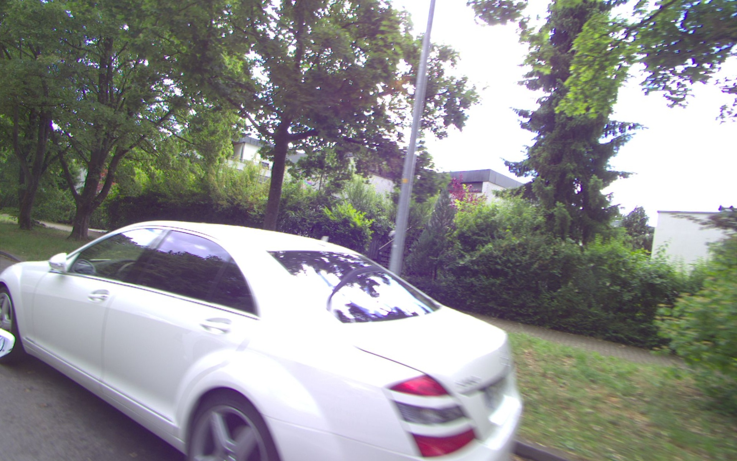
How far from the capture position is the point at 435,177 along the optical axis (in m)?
6.91

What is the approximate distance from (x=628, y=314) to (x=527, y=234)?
3.10 metres

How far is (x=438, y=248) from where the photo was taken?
11.0m

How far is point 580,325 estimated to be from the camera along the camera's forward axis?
904 cm

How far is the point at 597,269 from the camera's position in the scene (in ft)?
30.5

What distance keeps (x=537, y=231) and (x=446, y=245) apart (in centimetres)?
264

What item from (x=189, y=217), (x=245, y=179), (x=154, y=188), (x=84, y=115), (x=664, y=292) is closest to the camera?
(x=664, y=292)

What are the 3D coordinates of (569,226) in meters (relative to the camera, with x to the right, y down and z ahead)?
(5.42, -0.38, 10.32)

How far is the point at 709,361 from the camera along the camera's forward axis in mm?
4720

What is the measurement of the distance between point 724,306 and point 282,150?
727 centimetres

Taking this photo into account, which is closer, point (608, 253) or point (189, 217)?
point (608, 253)

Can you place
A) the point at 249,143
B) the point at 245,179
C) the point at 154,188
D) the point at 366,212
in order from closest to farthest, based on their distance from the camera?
1. the point at 366,212
2. the point at 245,179
3. the point at 154,188
4. the point at 249,143

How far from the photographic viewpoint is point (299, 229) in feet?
44.5

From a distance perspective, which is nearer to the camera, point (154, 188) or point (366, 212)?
point (366, 212)

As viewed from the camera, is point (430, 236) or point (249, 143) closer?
point (430, 236)

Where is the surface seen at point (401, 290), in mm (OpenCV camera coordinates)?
(243, 372, 2942)

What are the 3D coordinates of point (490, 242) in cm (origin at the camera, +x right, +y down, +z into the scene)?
(394, 5, 1242)

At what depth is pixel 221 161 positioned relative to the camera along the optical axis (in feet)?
51.7

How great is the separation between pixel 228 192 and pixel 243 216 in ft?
4.10

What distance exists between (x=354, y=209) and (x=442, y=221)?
4.07 m

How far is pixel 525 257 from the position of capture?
10208mm

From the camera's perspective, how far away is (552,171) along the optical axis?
11.2 metres

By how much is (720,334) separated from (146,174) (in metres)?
20.0
